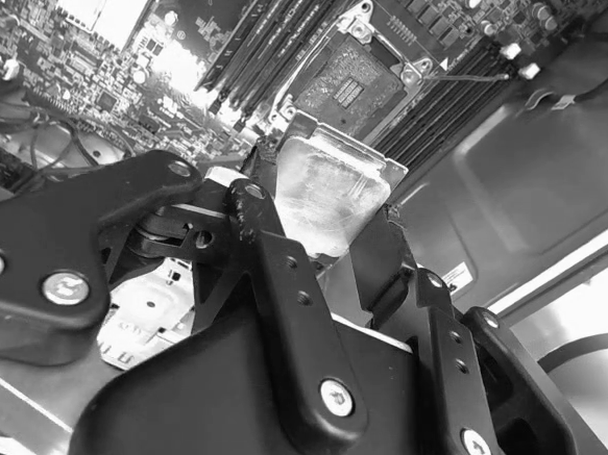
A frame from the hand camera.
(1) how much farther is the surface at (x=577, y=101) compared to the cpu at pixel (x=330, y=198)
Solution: That's about 9.7 cm.
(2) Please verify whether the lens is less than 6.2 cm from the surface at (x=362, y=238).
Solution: no
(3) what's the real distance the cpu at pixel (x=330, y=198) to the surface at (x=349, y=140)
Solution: About 2.1 cm.
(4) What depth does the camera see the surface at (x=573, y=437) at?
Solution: Around 8.5 cm.
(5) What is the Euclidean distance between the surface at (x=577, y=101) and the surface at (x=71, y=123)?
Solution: It comes to 33.6 cm.
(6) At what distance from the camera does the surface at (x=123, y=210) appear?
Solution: Approximately 8.1 cm.
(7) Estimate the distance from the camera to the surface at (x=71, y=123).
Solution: Looks like 29.7 cm.
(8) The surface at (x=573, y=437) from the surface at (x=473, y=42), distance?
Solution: Roughly 25.3 cm in a straight line.
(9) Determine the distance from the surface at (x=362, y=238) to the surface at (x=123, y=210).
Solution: Roughly 9.4 cm in a straight line.
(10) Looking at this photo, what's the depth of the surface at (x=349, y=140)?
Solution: I'd say 14.1 cm.
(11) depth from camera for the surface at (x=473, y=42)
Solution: Around 26.9 cm.
